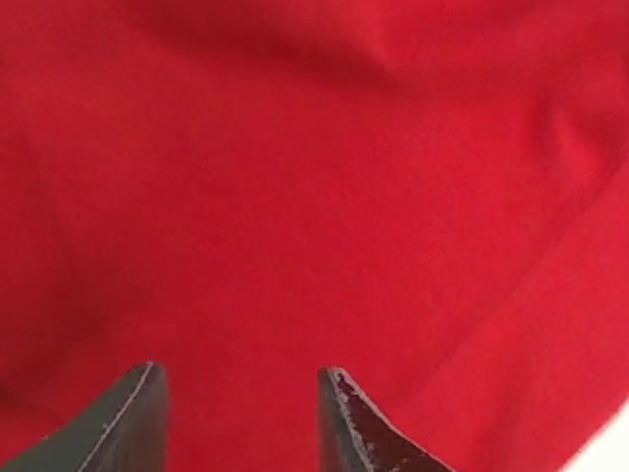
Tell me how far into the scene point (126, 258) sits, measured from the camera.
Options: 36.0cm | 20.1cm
20.1cm
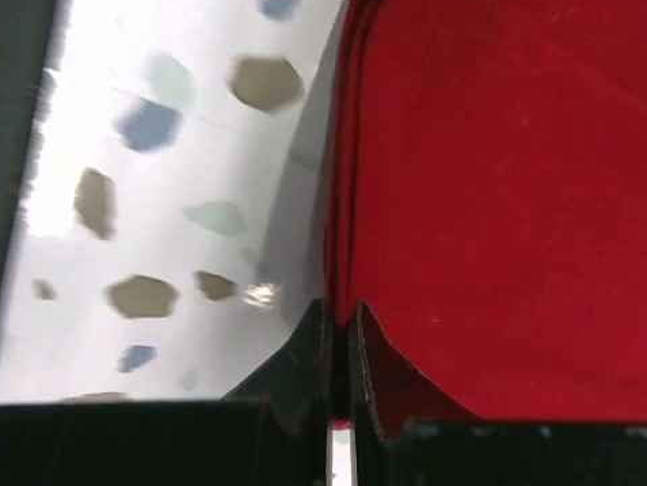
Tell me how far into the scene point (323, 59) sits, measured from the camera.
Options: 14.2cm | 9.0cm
14.2cm
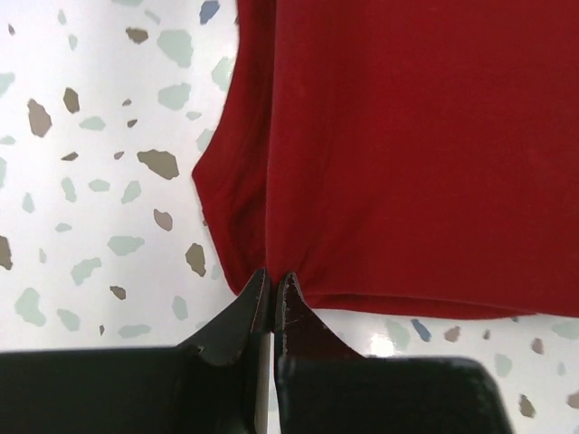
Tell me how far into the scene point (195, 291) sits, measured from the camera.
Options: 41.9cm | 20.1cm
20.1cm
